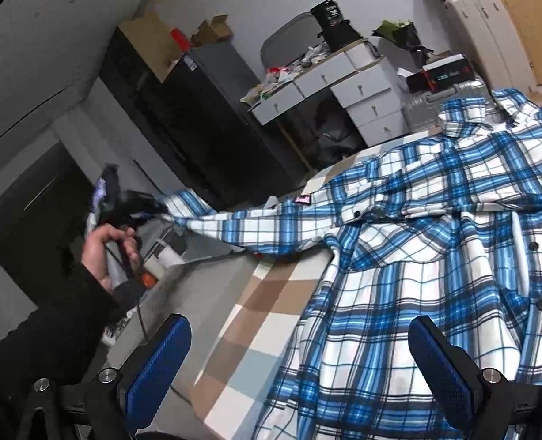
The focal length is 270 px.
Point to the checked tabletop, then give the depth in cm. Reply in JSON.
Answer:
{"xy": [258, 308], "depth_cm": 37.9}

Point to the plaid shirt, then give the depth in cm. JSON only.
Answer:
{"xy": [448, 286], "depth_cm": 20.4}

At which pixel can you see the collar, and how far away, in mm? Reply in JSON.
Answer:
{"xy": [509, 107], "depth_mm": 291}

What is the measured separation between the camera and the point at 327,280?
0.980ft

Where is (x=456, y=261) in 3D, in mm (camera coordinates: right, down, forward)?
(175, 38, 213)

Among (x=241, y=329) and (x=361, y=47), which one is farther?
(x=361, y=47)

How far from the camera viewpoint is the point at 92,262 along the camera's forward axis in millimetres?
297

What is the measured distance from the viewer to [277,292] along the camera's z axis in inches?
15.11

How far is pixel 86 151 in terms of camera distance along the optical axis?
2745mm

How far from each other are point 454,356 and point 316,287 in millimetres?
275

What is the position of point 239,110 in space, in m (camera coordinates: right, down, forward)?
(-0.237, -0.790, 1.845)

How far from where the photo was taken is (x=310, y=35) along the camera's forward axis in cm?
155.7

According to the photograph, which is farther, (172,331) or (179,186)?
(179,186)

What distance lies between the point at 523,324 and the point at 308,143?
1881 millimetres

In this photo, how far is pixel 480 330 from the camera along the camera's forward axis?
0.466ft

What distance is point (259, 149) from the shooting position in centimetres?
196.9

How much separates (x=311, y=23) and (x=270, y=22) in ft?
1.237

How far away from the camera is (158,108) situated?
87.50 inches

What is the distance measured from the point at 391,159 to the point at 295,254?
244 mm

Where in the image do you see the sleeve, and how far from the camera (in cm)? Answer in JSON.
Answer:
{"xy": [249, 227], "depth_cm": 45.5}

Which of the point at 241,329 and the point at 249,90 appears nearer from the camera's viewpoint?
the point at 241,329
